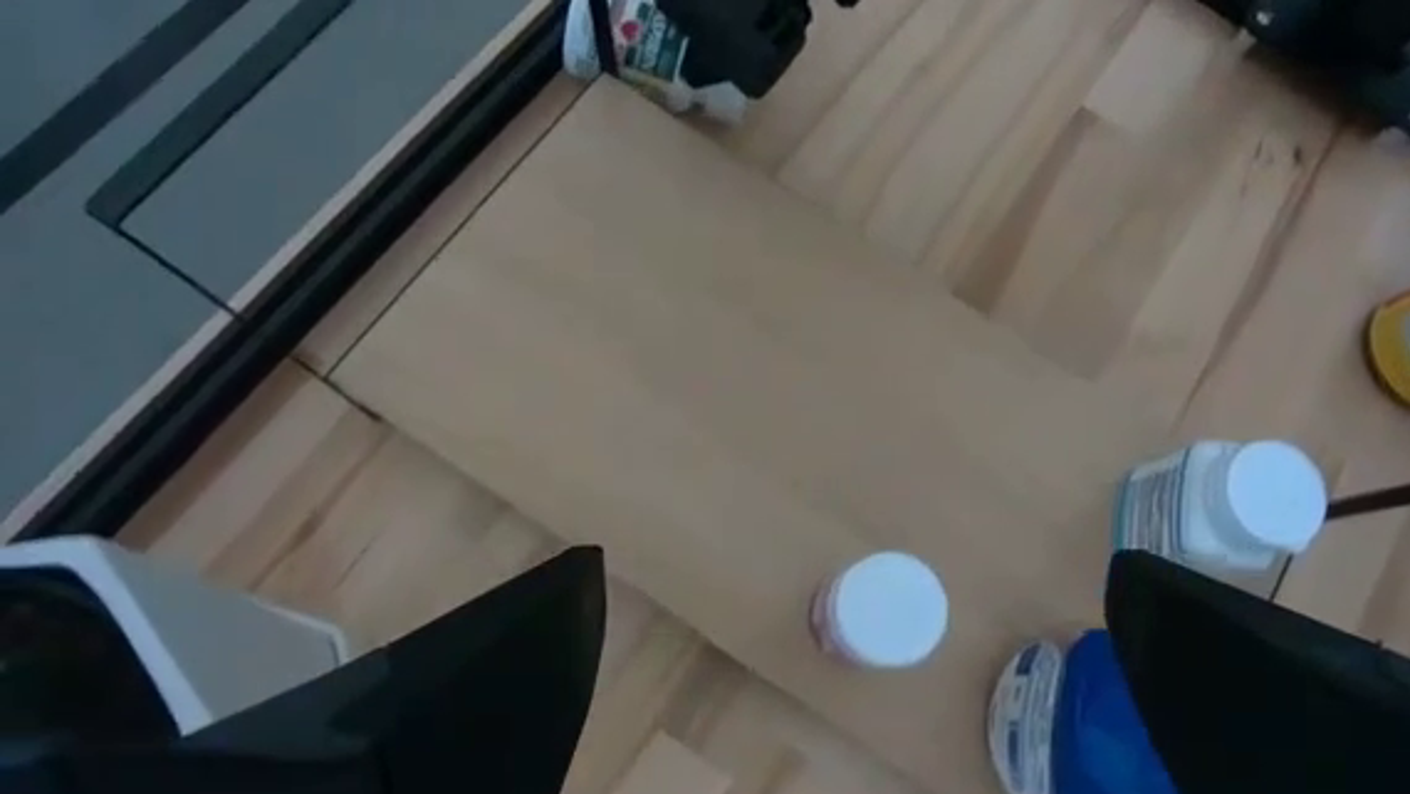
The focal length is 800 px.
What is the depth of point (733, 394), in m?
0.360
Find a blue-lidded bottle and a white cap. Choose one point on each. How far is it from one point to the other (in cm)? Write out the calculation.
Blue-lidded bottle: pixel (1079, 735), depth ≈ 25.5 cm
White cap: pixel (879, 609), depth ≈ 26.6 cm
Gap in the image plane ≈ 7.4 cm
Depth gap = 26.6 - 25.5 = 1.1 cm
Distance = sqrt(gap in the image plane^2 + depth gap^2) = sqrt(7.4^2 + 1.1^2) = 7.5 cm
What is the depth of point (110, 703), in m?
0.225
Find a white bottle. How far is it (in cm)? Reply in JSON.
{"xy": [1228, 503], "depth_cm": 28.5}
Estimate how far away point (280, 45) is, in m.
1.350
